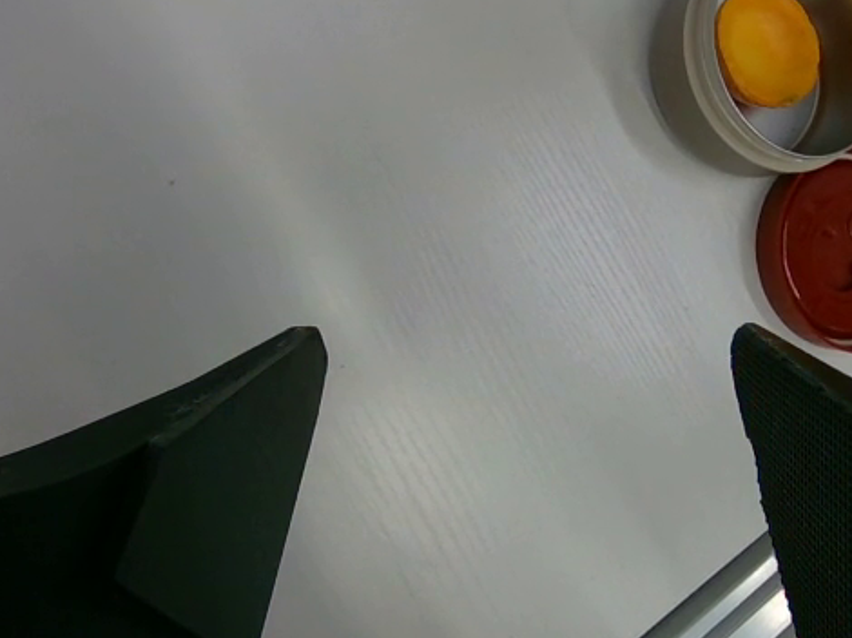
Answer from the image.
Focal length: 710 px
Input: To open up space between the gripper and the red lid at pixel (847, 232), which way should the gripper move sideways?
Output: Left
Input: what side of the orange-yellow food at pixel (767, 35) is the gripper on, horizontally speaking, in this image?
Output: Left
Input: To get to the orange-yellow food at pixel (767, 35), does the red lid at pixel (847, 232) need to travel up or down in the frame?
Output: Up
